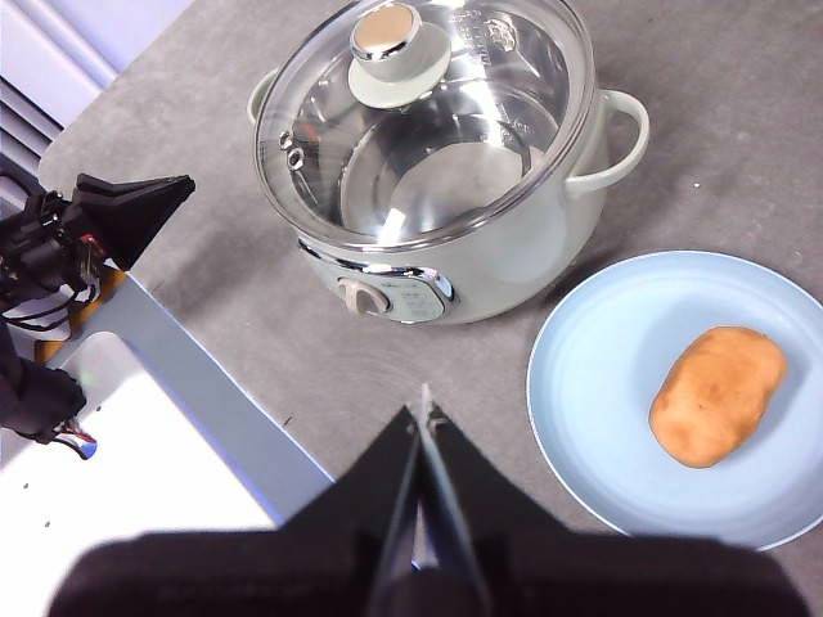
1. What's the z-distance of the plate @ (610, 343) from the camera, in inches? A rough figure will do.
16 in
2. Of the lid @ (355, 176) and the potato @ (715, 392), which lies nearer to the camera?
the potato
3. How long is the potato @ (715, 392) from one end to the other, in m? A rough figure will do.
0.09 m
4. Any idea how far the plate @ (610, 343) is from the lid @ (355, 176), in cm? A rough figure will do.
25 cm
